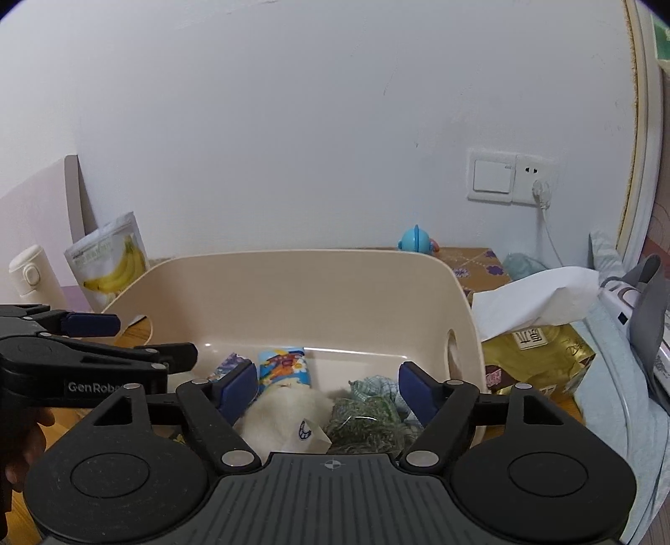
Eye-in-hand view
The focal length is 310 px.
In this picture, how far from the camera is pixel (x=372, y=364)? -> About 306 mm from the camera.
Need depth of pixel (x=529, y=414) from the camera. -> I'd estimate 77 mm.
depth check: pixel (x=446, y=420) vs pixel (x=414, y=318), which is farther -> The more distant is pixel (x=414, y=318).
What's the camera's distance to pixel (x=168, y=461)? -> Depth: 51 mm.
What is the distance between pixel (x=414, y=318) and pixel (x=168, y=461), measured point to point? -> Around 253 mm, point to point.
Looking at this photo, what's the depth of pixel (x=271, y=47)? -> Pixel (x=271, y=47) sits about 360 mm away.
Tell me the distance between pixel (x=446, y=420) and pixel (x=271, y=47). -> Estimated: 516 mm.
